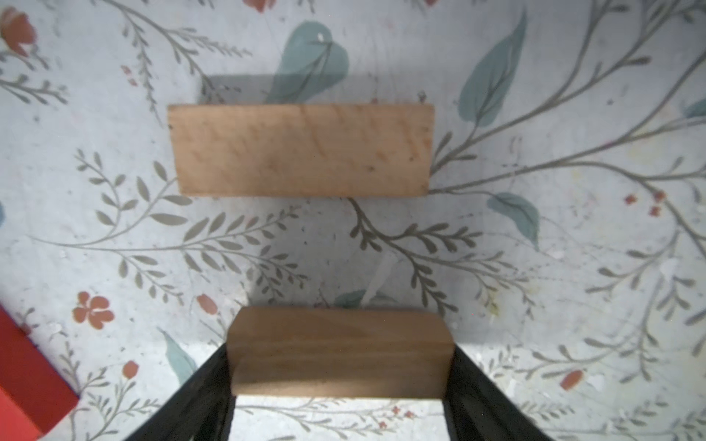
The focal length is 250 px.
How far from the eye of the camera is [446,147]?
8.4cm

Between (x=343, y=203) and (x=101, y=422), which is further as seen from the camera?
(x=101, y=422)

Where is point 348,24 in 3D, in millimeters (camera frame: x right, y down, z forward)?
(2, -55, 76)

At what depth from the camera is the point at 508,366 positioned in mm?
106

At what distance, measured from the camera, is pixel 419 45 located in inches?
3.04

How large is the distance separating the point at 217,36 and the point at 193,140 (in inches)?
1.30

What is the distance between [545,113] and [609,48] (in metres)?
0.024

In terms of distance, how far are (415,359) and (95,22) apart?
0.142 metres

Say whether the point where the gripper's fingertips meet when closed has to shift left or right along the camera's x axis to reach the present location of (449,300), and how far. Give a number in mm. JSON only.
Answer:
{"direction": "right", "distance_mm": 45}

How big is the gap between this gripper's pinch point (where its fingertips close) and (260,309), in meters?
0.034

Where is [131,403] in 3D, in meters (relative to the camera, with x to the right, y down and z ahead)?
(-0.096, 0.081, 0.113)

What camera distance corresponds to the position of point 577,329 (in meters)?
0.101

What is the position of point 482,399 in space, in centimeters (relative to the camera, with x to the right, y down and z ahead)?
(3.9, 4.7, 6.8)

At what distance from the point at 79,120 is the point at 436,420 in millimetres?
180

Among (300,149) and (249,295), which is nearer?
(300,149)

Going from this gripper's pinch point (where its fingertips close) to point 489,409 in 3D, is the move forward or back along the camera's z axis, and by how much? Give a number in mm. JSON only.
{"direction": "back", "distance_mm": 29}

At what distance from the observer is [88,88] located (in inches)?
3.19

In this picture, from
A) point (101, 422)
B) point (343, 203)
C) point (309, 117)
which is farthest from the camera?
point (101, 422)

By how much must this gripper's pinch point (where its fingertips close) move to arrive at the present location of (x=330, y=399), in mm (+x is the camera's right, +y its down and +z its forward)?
(-3, 27, 17)

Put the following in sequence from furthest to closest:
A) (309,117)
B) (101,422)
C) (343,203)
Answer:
1. (101,422)
2. (343,203)
3. (309,117)

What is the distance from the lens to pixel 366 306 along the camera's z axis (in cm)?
9.9

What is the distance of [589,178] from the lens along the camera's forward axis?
0.283 feet

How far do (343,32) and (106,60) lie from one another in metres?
0.076

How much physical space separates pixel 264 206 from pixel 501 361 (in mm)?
115

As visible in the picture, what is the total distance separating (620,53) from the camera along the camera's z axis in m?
0.077

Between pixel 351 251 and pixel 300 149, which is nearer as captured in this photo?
pixel 300 149

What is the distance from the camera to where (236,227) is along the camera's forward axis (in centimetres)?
9.2
